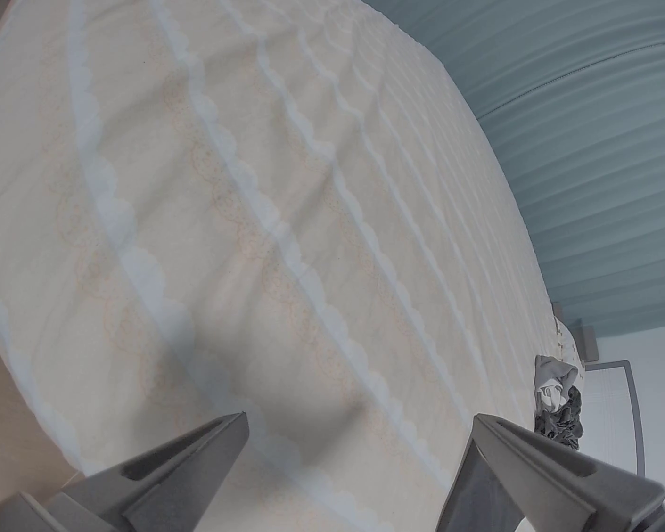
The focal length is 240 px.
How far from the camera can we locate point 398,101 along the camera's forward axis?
34.0 centimetres

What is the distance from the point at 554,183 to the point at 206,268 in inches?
67.03

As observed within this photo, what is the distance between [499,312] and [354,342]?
1.155ft

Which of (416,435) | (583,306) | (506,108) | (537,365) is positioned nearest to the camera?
(416,435)

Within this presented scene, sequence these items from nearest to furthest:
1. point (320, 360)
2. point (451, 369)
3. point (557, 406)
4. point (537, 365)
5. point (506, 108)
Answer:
point (320, 360) → point (451, 369) → point (557, 406) → point (537, 365) → point (506, 108)

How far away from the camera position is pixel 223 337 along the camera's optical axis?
11.0 cm

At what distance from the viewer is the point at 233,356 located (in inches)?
4.32

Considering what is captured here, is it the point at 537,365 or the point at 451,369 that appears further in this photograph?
the point at 537,365

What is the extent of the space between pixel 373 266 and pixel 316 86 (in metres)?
0.185

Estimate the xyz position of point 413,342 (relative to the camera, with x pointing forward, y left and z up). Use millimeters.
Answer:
(197, -69, -65)

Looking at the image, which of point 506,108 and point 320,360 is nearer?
point 320,360

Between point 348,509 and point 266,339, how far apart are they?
124mm

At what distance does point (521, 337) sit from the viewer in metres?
0.444

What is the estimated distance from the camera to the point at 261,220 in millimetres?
144

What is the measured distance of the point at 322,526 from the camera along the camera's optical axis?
9.7 centimetres

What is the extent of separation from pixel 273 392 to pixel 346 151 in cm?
20.1

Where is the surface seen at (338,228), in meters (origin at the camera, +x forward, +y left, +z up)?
(0.181, -0.004, 0.027)

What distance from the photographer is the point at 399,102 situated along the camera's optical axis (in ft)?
1.122

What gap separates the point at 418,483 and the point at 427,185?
13.21 inches

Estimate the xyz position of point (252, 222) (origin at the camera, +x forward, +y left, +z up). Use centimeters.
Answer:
(14.0, 4.6, 2.5)

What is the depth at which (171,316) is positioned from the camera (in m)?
0.099

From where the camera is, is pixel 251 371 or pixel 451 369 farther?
pixel 451 369

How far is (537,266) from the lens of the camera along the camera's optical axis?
98.4cm
